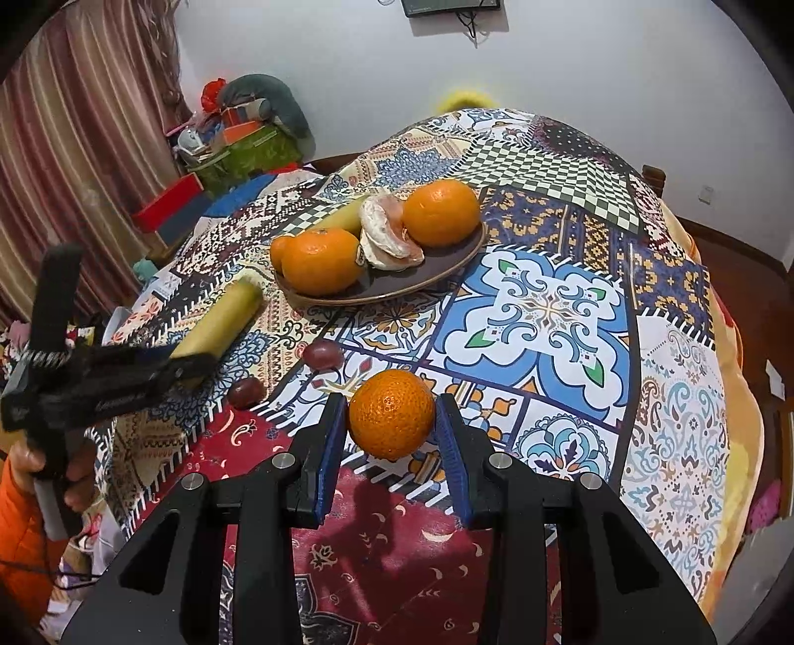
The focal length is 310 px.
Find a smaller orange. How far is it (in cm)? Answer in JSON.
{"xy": [279, 245], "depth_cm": 24.5}
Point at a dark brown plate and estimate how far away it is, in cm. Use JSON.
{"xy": [376, 285], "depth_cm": 24.0}
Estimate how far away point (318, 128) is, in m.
1.422
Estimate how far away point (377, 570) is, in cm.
10.7
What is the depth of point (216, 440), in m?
0.173
